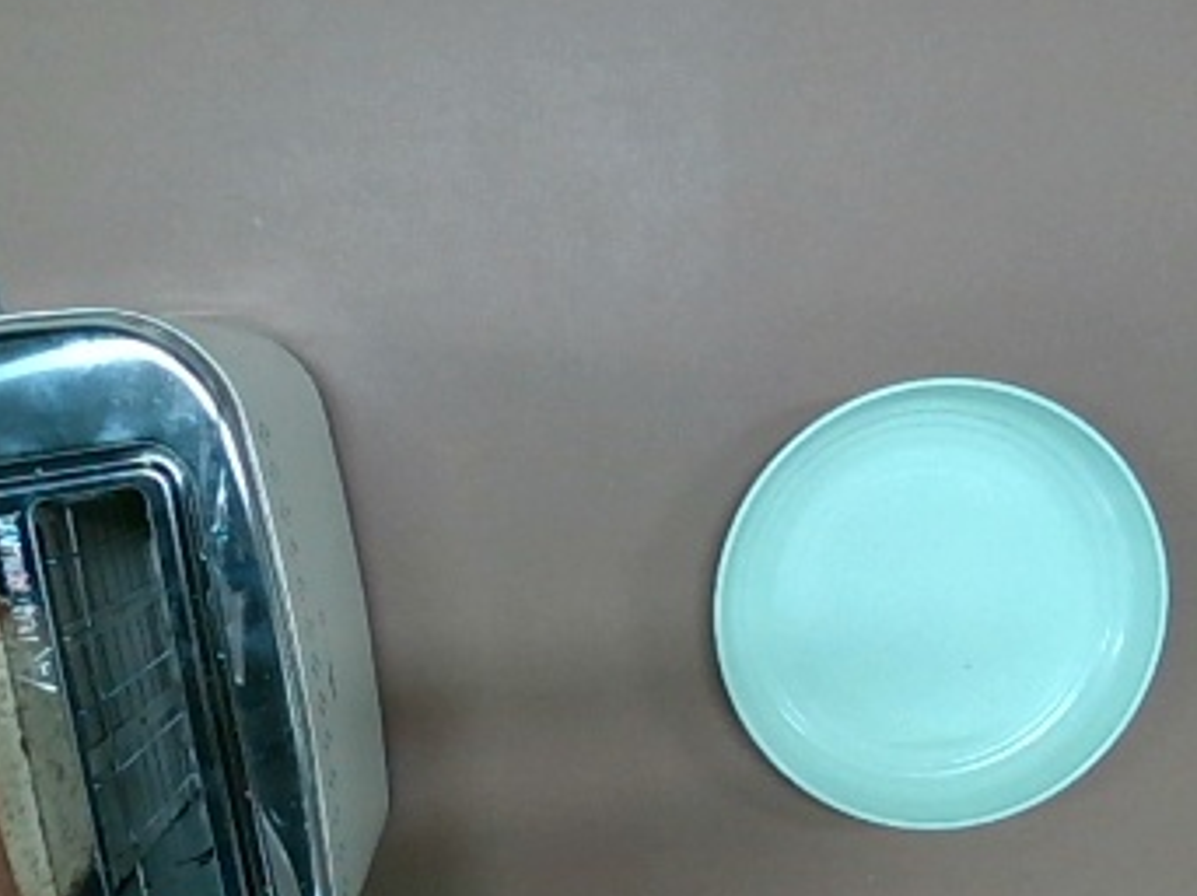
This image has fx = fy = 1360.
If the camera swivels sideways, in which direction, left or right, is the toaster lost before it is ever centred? Right
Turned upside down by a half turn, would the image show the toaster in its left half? No
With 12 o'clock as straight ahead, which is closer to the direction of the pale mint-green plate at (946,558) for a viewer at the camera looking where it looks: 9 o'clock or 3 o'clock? 3 o'clock
